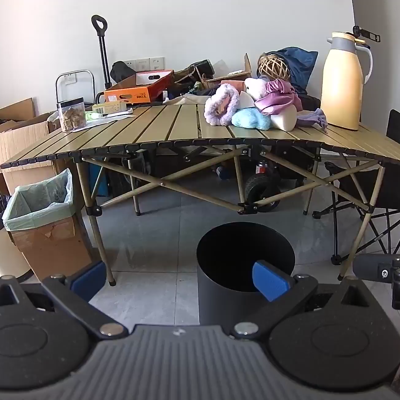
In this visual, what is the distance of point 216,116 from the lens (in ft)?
1.544

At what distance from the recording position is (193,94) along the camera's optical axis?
94.0 cm

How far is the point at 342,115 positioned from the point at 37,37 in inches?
72.30

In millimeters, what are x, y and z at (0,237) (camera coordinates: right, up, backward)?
(-685, -127, -562)

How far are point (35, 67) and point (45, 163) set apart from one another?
93.8 centimetres

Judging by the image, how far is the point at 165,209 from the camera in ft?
3.645

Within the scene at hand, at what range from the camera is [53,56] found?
1.100m

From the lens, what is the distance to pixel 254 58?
1.224m

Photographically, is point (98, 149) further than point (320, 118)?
No

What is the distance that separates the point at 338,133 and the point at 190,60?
3.537 ft

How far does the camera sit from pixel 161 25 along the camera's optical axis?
110.5 cm

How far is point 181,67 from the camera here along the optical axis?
125.4cm

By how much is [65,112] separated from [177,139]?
0.408m

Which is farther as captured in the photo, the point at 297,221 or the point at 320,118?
the point at 297,221

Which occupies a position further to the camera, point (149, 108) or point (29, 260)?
point (149, 108)

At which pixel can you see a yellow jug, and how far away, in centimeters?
(342, 83), 52.8 centimeters

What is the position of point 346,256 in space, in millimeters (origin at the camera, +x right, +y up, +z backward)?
(586, -217, -760)

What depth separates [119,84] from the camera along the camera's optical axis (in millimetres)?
995

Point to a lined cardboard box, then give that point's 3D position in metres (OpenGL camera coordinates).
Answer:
(43,215), at (-0.403, -0.039, -0.495)
